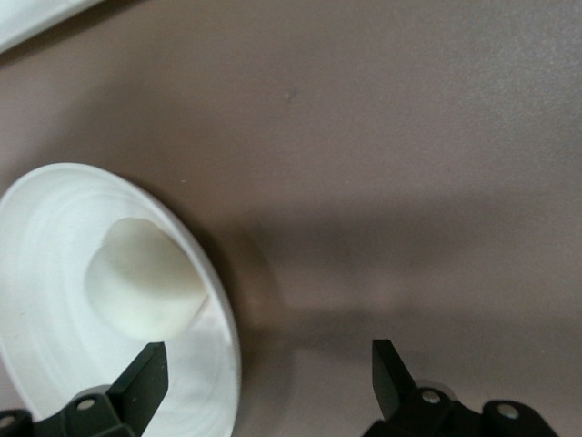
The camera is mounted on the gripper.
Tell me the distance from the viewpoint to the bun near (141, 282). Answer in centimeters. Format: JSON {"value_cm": 18.1}
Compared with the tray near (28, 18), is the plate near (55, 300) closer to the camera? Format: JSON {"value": false}
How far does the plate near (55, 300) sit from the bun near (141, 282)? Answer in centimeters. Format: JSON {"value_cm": 11.6}
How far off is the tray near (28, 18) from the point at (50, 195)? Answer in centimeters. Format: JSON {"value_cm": 9.9}
